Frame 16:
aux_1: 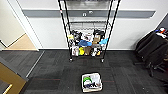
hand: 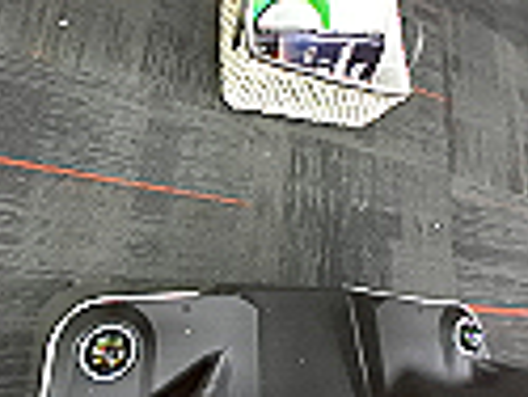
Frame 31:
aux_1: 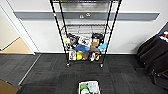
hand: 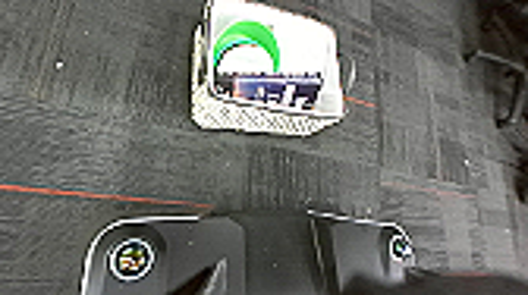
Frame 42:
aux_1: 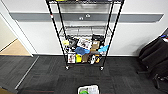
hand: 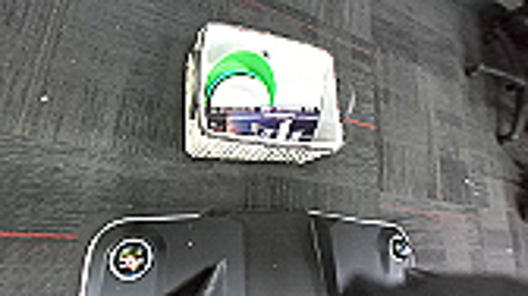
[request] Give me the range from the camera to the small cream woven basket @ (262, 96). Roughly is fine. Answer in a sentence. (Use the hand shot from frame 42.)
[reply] From the lens, the small cream woven basket @ (262, 96) is about 0.70 meters away.
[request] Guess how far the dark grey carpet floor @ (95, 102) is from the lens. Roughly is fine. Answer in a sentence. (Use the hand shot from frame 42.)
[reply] From where the picture was taken, the dark grey carpet floor @ (95, 102) is about 0.66 meters away.
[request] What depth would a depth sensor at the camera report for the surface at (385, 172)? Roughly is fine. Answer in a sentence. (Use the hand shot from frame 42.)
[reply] The camera is separated from the surface at (385, 172) by 1.07 meters.
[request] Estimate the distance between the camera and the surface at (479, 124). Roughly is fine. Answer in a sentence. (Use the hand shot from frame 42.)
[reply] The picture puts the surface at (479, 124) at a depth of 1.46 meters.
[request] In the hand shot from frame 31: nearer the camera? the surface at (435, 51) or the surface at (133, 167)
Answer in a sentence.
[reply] Of the surface at (435, 51) and the surface at (133, 167), nearest the camera position is the surface at (133, 167).
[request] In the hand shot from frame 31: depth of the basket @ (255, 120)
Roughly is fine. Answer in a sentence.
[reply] Seen from the camera, the basket @ (255, 120) lies at a depth of 0.76 meters.
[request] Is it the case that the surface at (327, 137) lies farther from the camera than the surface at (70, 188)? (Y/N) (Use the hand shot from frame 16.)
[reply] Y.
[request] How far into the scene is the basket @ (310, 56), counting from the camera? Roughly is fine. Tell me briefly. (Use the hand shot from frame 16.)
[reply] From the lens, the basket @ (310, 56) is about 0.73 meters away.
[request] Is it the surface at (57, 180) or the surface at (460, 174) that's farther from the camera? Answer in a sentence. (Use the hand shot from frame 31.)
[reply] Ranking the surface at (57, 180) and the surface at (460, 174) by depth, the farther comes out as the surface at (460, 174).
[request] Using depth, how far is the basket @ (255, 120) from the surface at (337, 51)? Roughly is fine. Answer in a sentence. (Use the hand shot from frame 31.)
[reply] The distance of the basket @ (255, 120) from the surface at (337, 51) is about 0.55 meters.
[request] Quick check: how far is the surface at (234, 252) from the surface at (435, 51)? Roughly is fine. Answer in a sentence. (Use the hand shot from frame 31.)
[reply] The real-world distance between the surface at (234, 252) and the surface at (435, 51) is approximately 1.48 meters.
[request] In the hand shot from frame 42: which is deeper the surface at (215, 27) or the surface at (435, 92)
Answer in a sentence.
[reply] Measured from the camera, the farther of the surface at (215, 27) and the surface at (435, 92) is the surface at (435, 92).
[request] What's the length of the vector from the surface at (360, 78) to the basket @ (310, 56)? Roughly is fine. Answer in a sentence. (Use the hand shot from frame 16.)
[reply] The real-world distance between the surface at (360, 78) and the basket @ (310, 56) is approximately 0.13 meters.
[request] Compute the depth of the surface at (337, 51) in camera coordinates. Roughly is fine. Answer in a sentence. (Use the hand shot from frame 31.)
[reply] The z-distance from the camera to the surface at (337, 51) is 1.09 meters.
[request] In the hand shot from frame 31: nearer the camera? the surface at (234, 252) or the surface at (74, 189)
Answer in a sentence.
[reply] Looking at the surface at (234, 252) and the surface at (74, 189), what sits nearer the lens is the surface at (234, 252).
